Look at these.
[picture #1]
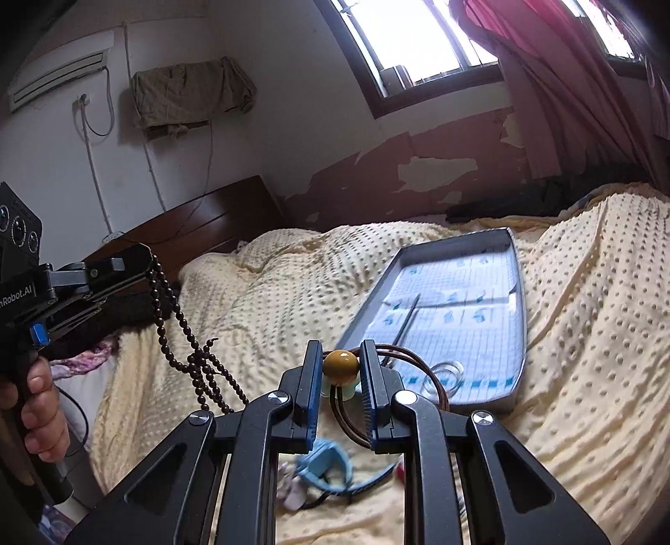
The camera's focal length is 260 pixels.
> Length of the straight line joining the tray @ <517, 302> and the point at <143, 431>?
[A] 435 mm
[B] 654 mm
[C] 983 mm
[B] 654 mm
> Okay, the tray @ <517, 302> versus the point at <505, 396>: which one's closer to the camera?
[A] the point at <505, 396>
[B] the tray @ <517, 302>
[A] the point at <505, 396>
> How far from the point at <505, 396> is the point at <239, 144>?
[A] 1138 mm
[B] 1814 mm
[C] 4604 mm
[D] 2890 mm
[B] 1814 mm
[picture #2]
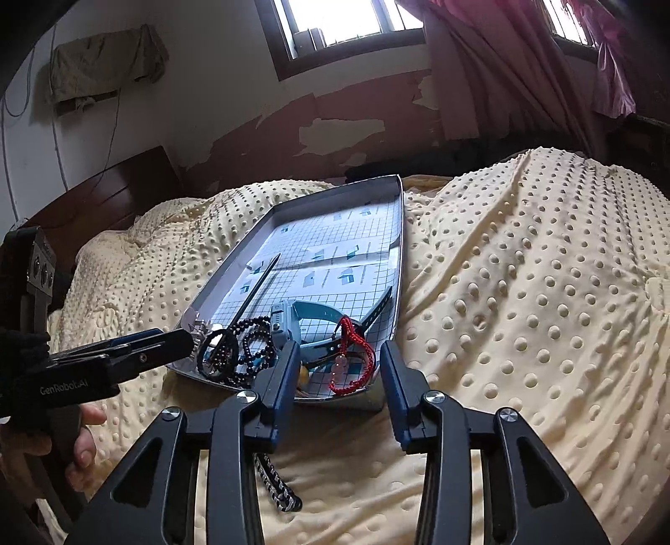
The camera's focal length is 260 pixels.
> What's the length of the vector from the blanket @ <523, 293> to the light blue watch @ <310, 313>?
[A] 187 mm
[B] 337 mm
[A] 187 mm
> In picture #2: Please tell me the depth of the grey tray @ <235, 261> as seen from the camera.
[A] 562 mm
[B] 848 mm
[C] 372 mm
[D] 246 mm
[C] 372 mm
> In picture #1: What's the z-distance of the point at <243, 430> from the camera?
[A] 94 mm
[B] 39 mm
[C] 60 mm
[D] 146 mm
[C] 60 mm
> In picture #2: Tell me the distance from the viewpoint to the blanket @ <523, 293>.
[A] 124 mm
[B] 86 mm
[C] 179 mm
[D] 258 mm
[C] 179 mm
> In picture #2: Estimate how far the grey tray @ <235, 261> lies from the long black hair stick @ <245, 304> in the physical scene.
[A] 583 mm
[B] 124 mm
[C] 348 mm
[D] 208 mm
[B] 124 mm
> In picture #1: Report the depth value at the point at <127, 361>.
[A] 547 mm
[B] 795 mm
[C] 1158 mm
[A] 547 mm
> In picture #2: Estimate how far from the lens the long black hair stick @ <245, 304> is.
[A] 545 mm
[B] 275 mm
[B] 275 mm
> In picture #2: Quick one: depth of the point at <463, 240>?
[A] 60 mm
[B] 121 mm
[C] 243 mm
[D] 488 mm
[C] 243 mm
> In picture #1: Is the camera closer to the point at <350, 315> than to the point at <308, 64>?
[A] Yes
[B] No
[A] Yes
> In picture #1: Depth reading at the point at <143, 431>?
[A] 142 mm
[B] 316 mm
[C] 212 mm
[B] 316 mm
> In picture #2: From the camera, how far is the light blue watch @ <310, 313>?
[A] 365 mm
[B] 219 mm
[B] 219 mm
